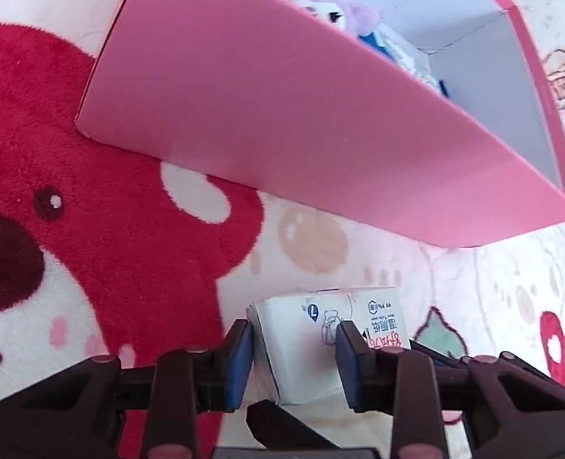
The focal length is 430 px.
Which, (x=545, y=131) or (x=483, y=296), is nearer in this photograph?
(x=545, y=131)

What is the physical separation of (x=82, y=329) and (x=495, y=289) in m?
0.32

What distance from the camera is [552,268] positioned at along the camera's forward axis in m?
0.43

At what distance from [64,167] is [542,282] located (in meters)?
0.46

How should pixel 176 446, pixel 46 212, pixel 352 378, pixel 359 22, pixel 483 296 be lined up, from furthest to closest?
pixel 483 296, pixel 359 22, pixel 46 212, pixel 352 378, pixel 176 446

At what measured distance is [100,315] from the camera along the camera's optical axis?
15.5 centimetres

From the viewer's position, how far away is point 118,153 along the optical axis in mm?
179

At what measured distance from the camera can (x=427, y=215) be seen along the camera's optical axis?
24.6 centimetres

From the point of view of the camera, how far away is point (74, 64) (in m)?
0.17

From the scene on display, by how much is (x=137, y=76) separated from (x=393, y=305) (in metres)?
0.15

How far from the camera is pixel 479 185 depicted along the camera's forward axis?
0.661ft

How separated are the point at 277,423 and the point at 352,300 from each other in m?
0.07

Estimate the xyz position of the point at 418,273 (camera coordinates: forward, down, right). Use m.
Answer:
(0.281, 0.030, 0.093)

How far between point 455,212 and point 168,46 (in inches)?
7.41

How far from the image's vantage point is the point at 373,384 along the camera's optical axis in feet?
0.34

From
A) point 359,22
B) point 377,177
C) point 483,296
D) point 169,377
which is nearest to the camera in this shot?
point 169,377

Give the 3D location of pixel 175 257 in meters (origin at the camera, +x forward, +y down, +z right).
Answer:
(0.183, 0.012, -0.047)

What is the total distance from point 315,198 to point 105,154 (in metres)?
0.11

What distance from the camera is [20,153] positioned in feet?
0.49

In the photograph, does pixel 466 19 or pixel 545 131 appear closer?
pixel 545 131

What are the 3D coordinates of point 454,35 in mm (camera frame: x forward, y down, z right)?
(346, -182, 160)

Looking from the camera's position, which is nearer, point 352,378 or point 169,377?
point 169,377

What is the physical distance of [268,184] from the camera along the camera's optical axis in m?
0.21
